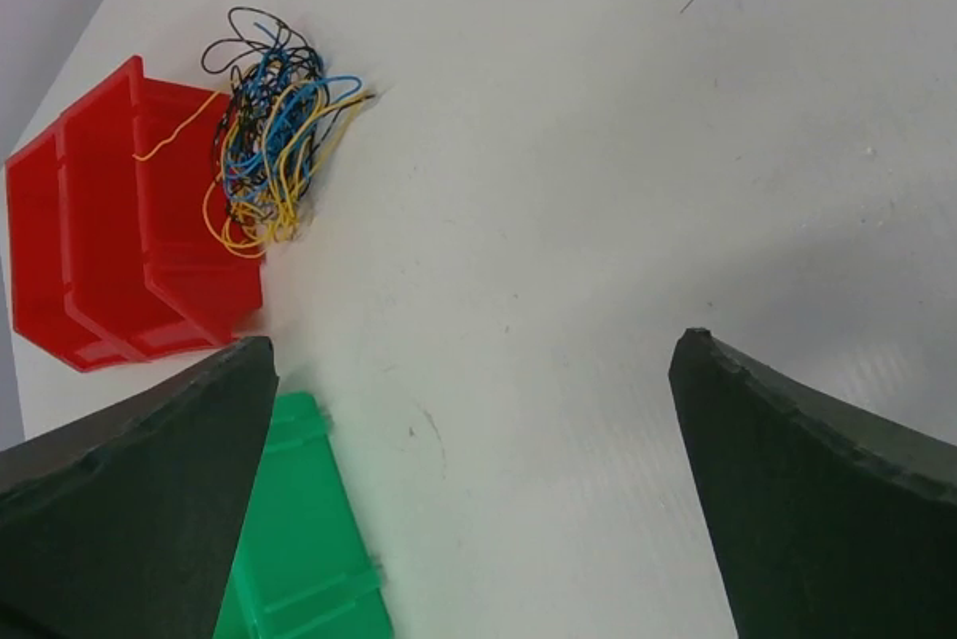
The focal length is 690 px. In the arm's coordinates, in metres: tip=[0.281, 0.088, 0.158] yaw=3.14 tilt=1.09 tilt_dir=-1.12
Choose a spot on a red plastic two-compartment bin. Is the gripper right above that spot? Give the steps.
Red plastic two-compartment bin: at (123, 244)
Where the gripper would land: (725, 321)
Error right in the picture ≈ -0.413 m
Error up in the picture ≈ 0.046 m
Picture right, in the arm's axes = (cos(yaw), sin(yaw)) = (cos(3.14), sin(3.14)) = (-1.000, 0.002)
Picture up, in the arm's axes = (-sin(yaw), cos(yaw)) = (-0.002, -1.000)
Move = error right × picture right + error up × picture up = -0.413 × (-1.000, 0.002) + 0.046 × (-0.002, -1.000) = (0.413, -0.047) m
Target = tip + move = (0.281, 0.088) + (0.413, -0.047) = (0.694, 0.041) m
Length of the move = √(0.413² + (-0.047)²) = 0.416 m
Lined up (within 0.02 m)? 0.416 ≥ 0.02, so no
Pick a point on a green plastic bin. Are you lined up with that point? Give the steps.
Green plastic bin: at (301, 591)
Where the gripper would land: (725, 321)
Error right in the picture ≈ -0.196 m
Error up in the picture ≈ -0.137 m
Picture right, in the arm's axes = (cos(yaw), sin(yaw)) = (cos(3.14), sin(3.14)) = (-1.000, 0.002)
Picture up, in the arm's axes = (-sin(yaw), cos(yaw)) = (-0.002, -1.000)
Move = error right × picture right + error up × picture up = -0.196 × (-1.000, 0.002) + (-0.137) × (-0.002, -1.000) = (0.196, 0.137) m
Target = tip + move = (0.281, 0.088) + (0.196, 0.137) = (0.477, 0.225) m
Length of the move = √(0.196² + 0.137²) = 0.239 m
Lined up (within 0.02 m)? 0.239 ≥ 0.02, so no
